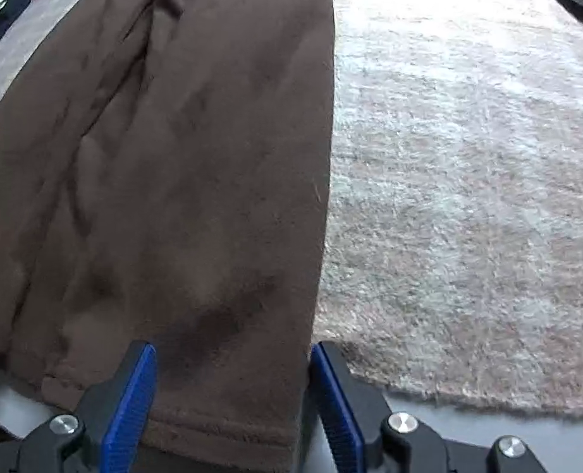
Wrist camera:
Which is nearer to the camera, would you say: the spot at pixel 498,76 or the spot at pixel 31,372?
spot at pixel 31,372
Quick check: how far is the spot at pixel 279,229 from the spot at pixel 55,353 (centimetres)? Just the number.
11.4
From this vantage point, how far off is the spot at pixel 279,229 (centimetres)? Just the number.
14.8
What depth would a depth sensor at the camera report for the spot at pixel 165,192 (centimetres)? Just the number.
16.2
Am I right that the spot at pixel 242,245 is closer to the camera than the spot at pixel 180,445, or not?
No.
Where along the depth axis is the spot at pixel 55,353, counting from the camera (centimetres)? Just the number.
14.5
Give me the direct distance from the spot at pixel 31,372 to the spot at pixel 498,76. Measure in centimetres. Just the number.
29.8
